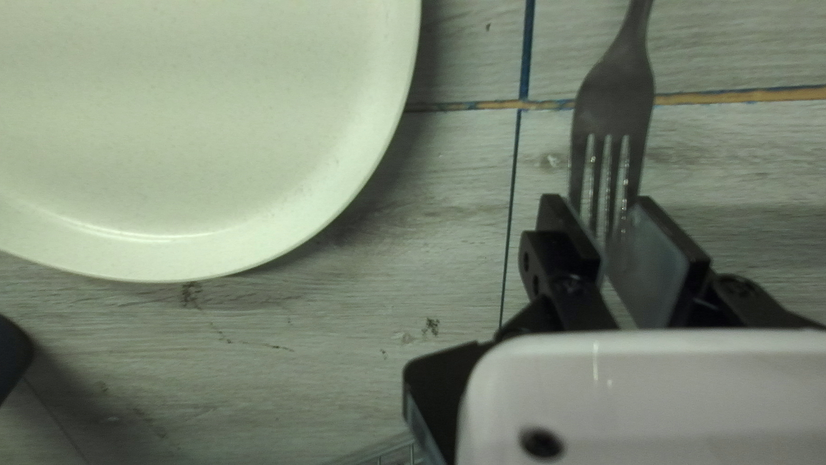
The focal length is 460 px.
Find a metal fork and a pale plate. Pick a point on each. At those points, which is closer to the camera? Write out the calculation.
Metal fork: at (615, 96), depth ~ 16.9 cm
Pale plate: at (199, 113), depth ~ 20.3 cm
Comparison: 16.9 < 20.3
Answer: metal fork
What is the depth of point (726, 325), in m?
0.107
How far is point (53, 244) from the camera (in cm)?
22.6
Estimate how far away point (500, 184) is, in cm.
22.5
